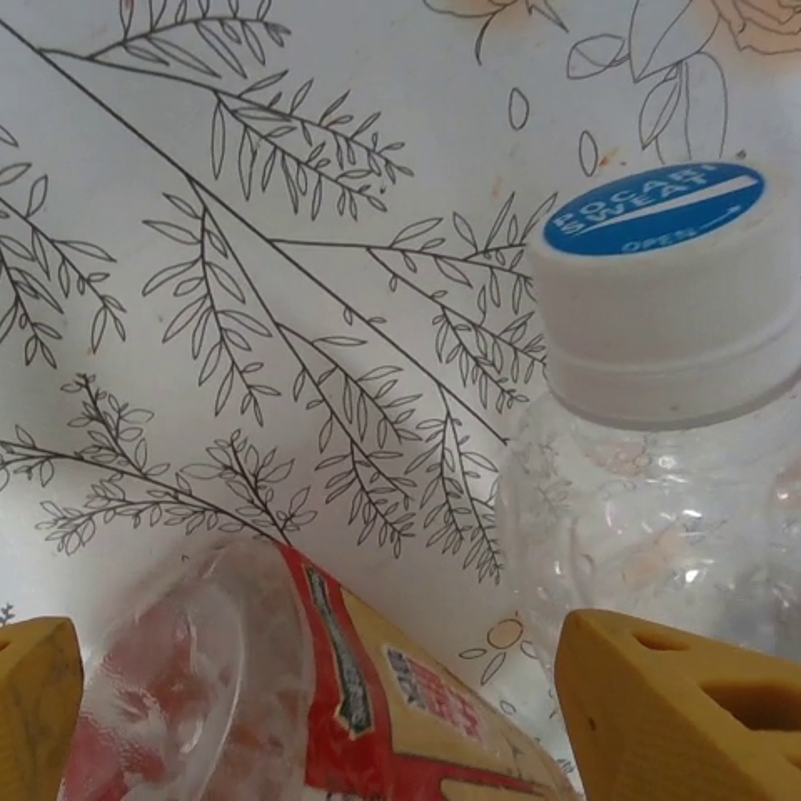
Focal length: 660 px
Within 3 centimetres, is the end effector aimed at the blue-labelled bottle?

Nope.

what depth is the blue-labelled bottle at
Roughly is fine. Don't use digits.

Eight centimetres.

